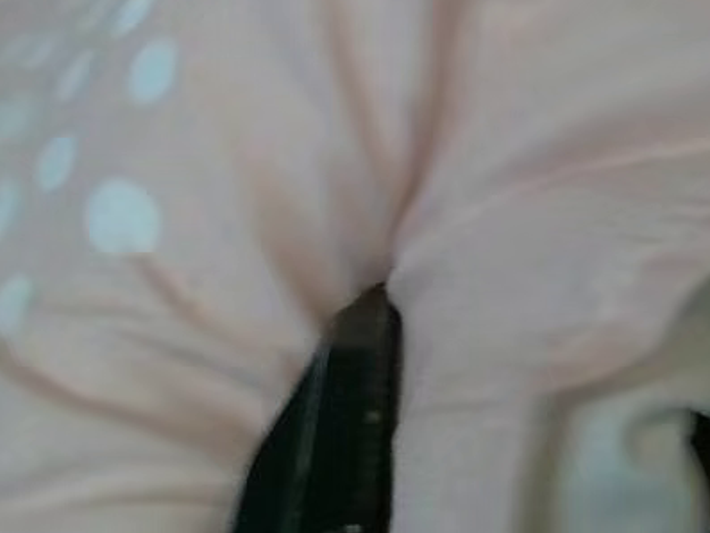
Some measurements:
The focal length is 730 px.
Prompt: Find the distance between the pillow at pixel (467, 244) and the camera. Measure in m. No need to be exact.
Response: 0.08 m.

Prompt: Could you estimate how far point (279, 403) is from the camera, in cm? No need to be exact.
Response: About 10 cm from the camera.

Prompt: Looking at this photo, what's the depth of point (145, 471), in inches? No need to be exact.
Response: It's about 4 in away.

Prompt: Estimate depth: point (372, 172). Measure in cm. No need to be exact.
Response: 10 cm.

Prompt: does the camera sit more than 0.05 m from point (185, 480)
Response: yes

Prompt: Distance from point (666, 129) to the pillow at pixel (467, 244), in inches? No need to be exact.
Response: 1 in or so.

